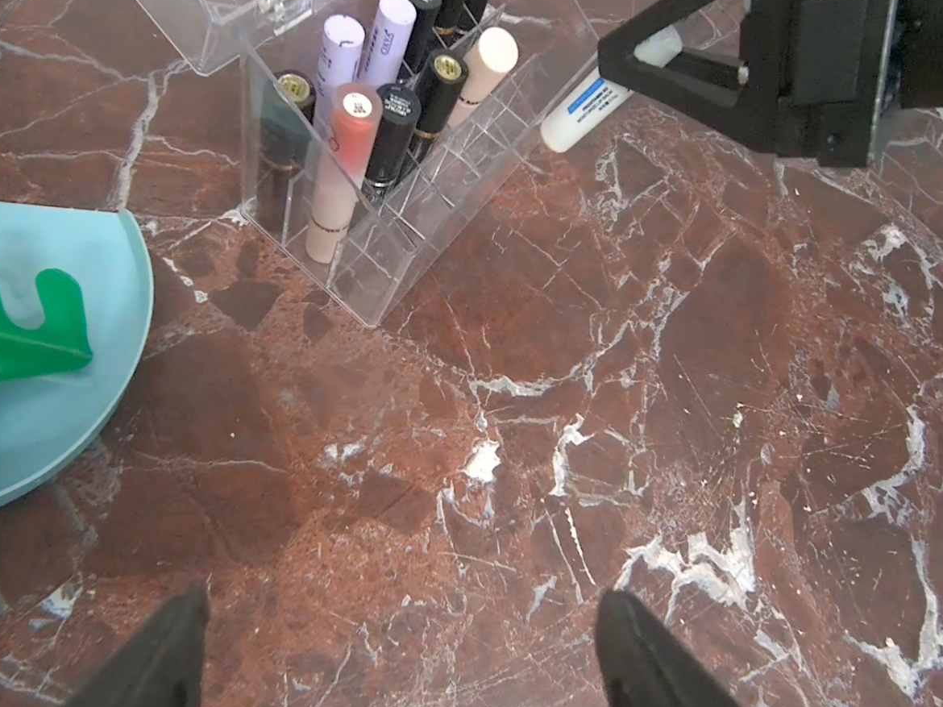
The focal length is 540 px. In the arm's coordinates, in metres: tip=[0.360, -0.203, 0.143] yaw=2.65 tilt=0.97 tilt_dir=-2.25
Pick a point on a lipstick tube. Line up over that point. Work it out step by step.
Lipstick tube: pixel (355, 113)
Going straight down, the gripper lands at: (309, 615)
Gap right in the image ≈ -0.004 m
Gap up in the image ≈ 0.158 m
Image right, in the arm's axes = (cos(yaw), sin(yaw)) = (cos(2.65), sin(2.65)) = (-0.882, 0.472)
Image up, in the arm's axes = (-sin(yaw), cos(yaw)) = (-0.472, -0.882)
Move = gap right × image right + gap up × image up = -0.004 × (-0.882, 0.472) + 0.158 × (-0.472, -0.882) = (-0.071, -0.141) m
Target = tip + move = (0.360, -0.203) + (-0.071, -0.141) = (0.289, -0.344) m
Length of the move = √((-0.071)² + (-0.141)²) = 0.158 m
Already lined up (within 0.02 m)? 0.158 ≥ 0.02, so no
